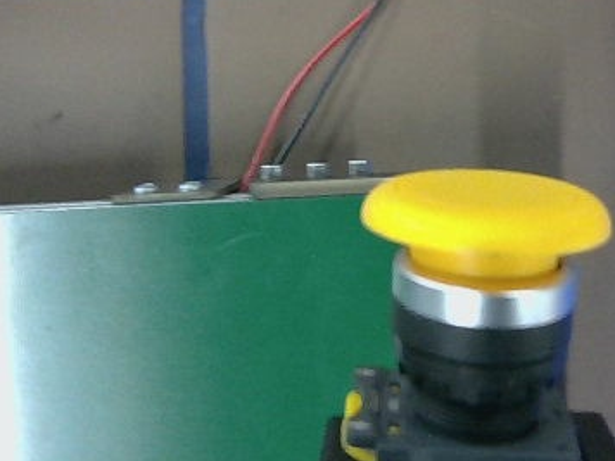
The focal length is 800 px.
By my estimate, the point at (121, 175) is 0.34m from the camera.
The range from the camera to the point at (489, 126) is 0.32m.
The point at (389, 425) and the point at (121, 175) sit about 0.23m from each other.
The segment joining the point at (94, 104) and the point at (489, 126) has a length of 0.16m.
The camera is separated from the point at (546, 273) by 0.13m.
The camera sees the point at (389, 425) at a depth of 0.14m.
